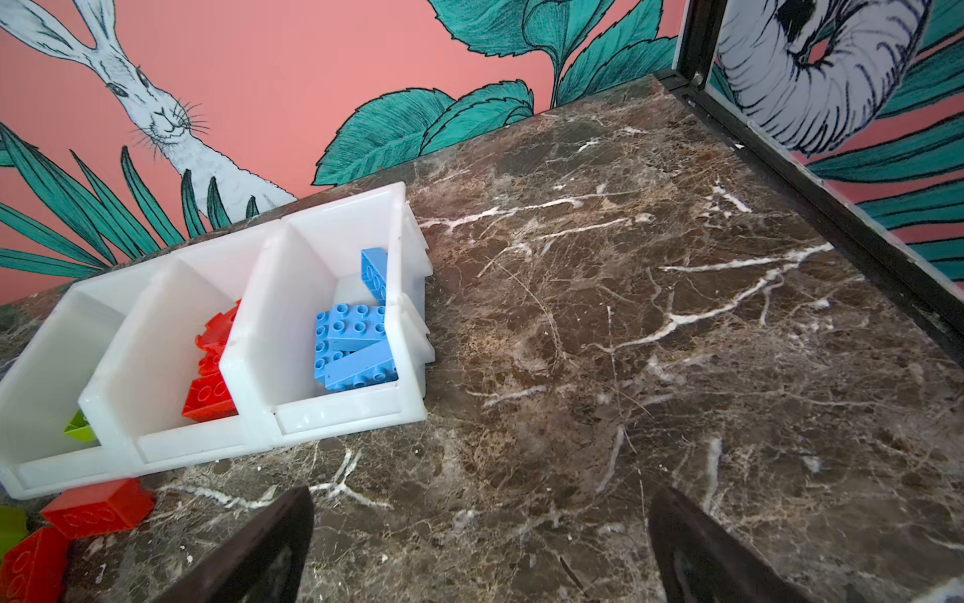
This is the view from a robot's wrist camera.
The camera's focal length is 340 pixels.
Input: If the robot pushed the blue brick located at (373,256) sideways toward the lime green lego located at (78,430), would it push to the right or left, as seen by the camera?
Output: left
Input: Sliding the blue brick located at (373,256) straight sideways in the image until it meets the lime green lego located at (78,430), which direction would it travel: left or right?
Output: left
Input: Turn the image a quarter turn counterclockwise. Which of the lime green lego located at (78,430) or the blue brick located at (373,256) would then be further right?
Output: the lime green lego
